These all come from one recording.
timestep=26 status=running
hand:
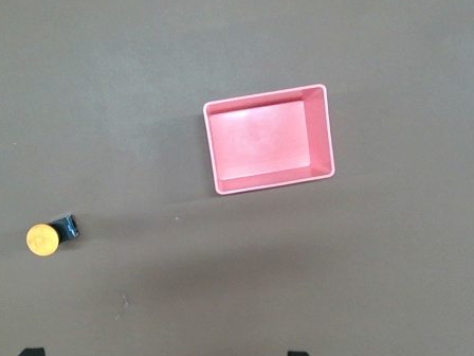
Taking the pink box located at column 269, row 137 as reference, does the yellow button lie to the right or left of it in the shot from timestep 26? left
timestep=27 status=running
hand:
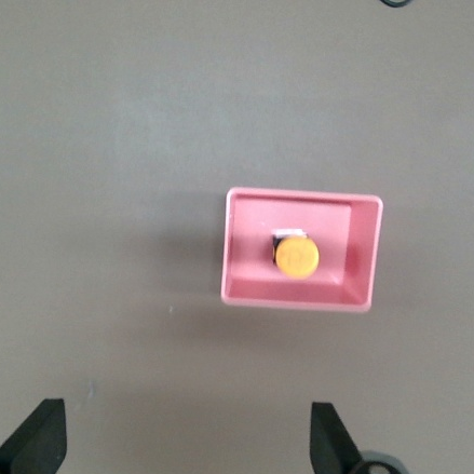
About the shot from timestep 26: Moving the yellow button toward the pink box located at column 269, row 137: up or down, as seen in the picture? up
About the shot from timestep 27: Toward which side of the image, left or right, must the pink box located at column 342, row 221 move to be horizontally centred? left
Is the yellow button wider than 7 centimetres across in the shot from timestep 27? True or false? false
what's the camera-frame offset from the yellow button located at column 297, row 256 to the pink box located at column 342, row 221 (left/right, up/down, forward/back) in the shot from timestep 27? 6.4 centimetres right, 3.9 centimetres up, 7.6 centimetres forward
